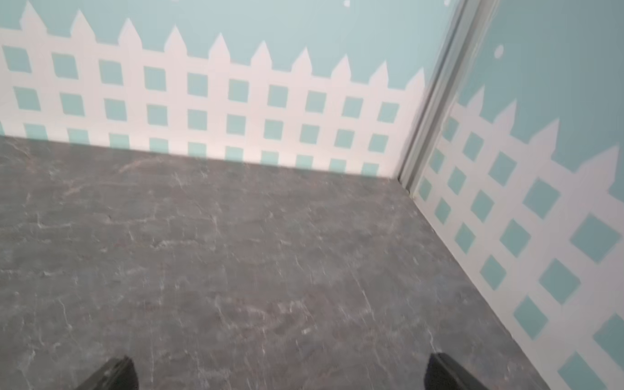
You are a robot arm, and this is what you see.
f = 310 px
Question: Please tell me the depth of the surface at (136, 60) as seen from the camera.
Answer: The depth is 40.8 cm.

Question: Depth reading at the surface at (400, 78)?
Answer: Estimated at 48.6 cm.

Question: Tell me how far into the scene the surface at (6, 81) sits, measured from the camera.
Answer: Estimated at 38.9 cm.

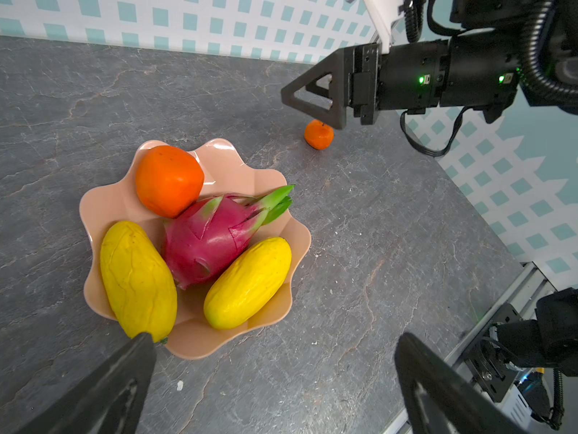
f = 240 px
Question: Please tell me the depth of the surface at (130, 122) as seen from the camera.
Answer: The depth is 37.1 cm.

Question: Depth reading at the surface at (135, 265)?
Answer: Estimated at 20.3 cm.

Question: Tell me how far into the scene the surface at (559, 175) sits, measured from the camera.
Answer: Estimated at 57.8 cm.

